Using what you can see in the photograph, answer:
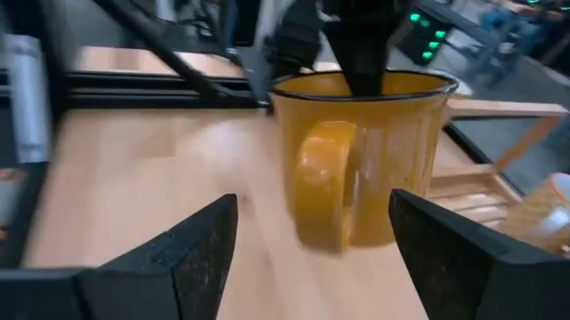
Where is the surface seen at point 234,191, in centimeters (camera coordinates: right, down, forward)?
(-6.9, 4.2, 39.7)

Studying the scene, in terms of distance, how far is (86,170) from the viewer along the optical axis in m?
0.363

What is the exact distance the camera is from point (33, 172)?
0.341 meters

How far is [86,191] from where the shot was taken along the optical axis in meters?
0.343

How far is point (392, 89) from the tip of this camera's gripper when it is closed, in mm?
144

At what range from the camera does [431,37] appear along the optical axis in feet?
10.262

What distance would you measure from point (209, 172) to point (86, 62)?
12.88 inches

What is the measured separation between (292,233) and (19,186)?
0.321 metres

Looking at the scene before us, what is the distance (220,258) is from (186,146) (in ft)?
1.222

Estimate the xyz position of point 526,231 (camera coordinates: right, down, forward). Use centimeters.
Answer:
(36.2, 10.6, 42.9)

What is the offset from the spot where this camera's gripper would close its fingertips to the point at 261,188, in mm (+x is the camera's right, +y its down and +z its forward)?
(-44, 20, 303)

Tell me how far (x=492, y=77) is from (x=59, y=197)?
4165 millimetres

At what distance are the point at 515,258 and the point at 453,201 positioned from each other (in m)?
0.490

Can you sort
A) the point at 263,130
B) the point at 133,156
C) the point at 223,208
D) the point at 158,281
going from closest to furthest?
the point at 158,281 < the point at 223,208 < the point at 133,156 < the point at 263,130

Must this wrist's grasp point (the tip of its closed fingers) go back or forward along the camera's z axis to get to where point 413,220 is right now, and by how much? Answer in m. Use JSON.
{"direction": "back", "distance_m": 0.020}

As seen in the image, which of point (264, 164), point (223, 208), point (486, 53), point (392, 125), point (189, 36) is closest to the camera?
point (223, 208)

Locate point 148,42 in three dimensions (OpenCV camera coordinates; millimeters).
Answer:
(-189, -165, 398)

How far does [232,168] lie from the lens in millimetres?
424

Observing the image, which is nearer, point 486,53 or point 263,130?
point 263,130

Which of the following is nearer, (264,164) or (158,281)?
(158,281)

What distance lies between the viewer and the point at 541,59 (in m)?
3.452

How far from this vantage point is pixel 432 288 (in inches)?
3.14

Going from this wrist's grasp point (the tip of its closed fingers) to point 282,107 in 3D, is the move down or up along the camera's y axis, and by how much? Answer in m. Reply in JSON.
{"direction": "up", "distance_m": 0.049}

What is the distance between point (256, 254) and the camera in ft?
1.115

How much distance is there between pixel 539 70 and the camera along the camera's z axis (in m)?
3.554

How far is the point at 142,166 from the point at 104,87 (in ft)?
0.566
